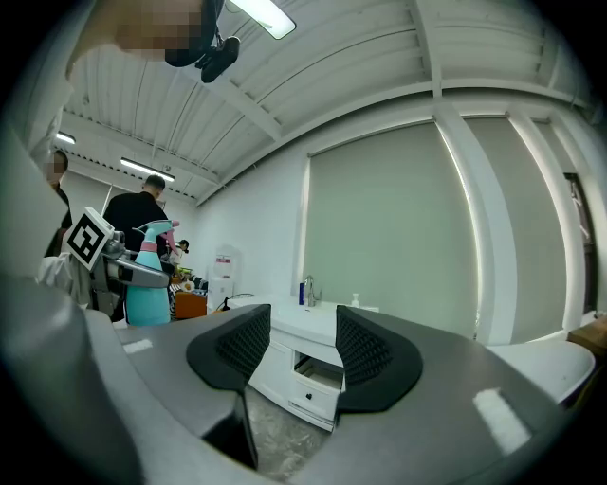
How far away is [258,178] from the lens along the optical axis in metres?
2.03

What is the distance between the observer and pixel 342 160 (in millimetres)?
1436

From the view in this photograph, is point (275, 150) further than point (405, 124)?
Yes

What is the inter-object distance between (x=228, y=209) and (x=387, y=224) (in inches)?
98.65

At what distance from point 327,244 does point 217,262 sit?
4.807ft

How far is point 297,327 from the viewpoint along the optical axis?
621mm

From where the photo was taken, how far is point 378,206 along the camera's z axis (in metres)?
1.13

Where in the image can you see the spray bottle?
(147, 307)

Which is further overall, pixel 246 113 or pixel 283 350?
pixel 246 113

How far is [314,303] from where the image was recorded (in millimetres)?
1056

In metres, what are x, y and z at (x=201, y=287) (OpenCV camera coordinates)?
(-1.947, 0.930, 2.305)

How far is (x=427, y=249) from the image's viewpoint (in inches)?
33.64

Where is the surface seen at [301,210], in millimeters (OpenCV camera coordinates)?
(-32, -296, 1498)

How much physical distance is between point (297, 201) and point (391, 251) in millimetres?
998

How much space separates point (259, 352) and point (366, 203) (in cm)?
132.8

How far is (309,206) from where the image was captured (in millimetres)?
1556

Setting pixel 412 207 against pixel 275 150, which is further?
pixel 275 150

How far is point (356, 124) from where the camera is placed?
4.032ft
